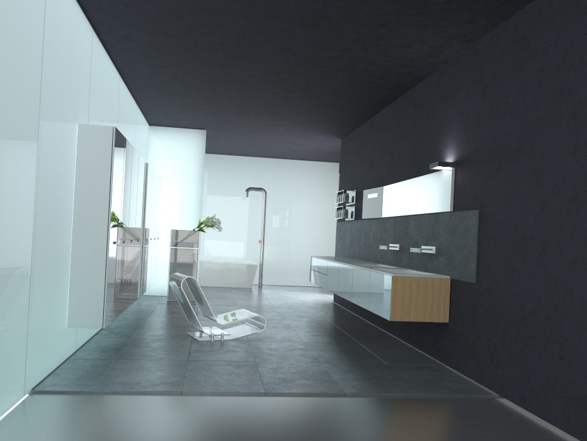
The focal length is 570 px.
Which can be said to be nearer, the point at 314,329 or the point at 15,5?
the point at 15,5

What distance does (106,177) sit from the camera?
6208 mm

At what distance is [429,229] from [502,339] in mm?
2271

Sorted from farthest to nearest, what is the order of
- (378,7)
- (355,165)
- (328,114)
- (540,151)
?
1. (355,165)
2. (328,114)
3. (378,7)
4. (540,151)

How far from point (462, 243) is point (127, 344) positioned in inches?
170

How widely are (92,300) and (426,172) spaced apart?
4604mm

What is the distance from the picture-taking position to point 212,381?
555 cm

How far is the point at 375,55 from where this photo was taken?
23.4 ft

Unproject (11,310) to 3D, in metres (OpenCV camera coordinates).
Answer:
(-2.18, 0.69, 4.36)

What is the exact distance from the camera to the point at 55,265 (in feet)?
18.3

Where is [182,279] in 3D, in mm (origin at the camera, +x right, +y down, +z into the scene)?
(-1475, 783, 7484)

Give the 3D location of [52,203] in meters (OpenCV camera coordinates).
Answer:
(-2.27, -0.16, 5.34)

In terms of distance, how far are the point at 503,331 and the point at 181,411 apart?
3.15 metres

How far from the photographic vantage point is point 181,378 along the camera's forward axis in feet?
18.4

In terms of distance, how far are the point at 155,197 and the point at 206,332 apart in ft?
13.0

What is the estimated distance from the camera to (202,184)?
12.8 meters

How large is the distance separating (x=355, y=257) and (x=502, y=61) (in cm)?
600

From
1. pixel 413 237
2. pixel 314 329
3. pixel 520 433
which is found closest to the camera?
pixel 520 433

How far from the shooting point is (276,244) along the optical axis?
1684 centimetres

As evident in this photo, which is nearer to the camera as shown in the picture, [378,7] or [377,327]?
[378,7]

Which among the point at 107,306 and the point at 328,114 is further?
the point at 328,114

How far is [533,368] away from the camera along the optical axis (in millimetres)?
4991

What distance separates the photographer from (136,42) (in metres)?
7.12
